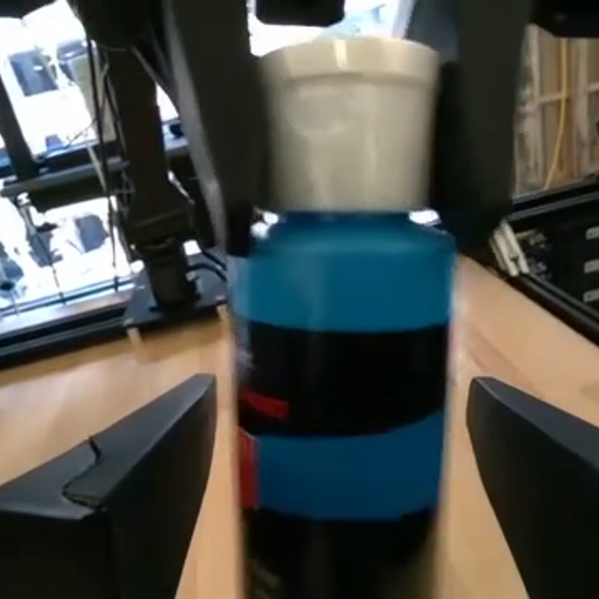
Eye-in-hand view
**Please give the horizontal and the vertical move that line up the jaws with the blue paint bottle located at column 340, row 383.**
Left: 0 cm and up: 2 cm.

